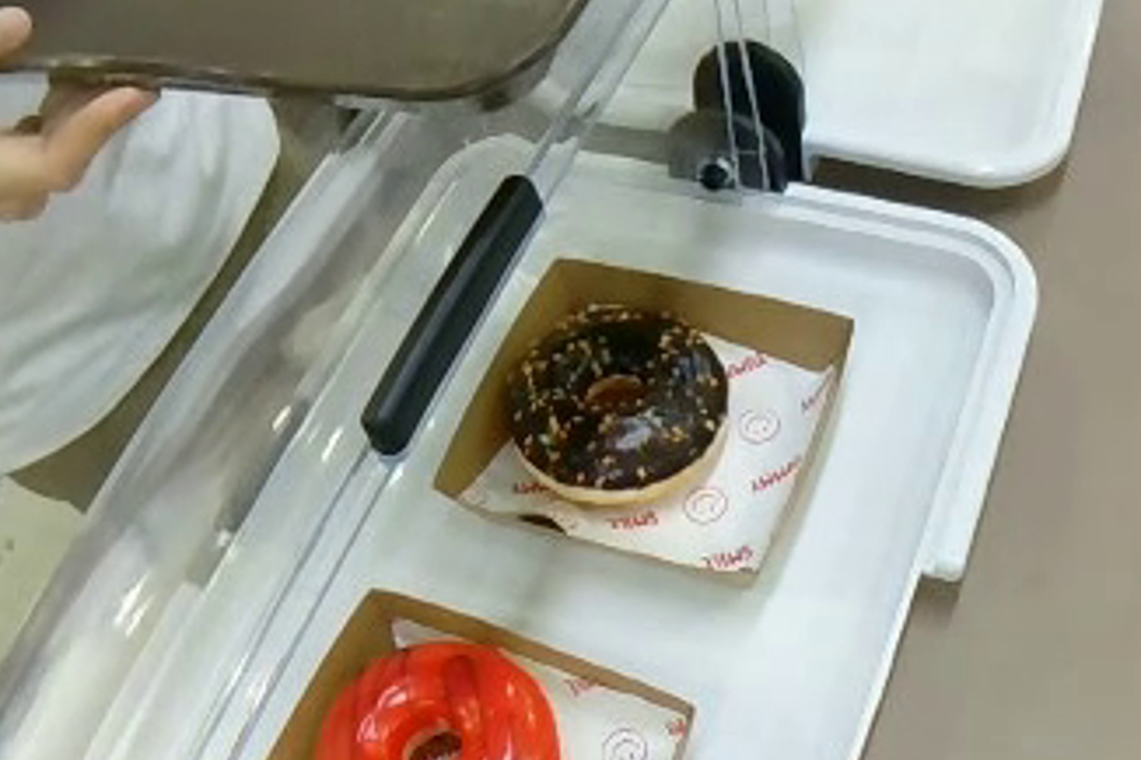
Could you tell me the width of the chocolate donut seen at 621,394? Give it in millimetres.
approx. 92 mm

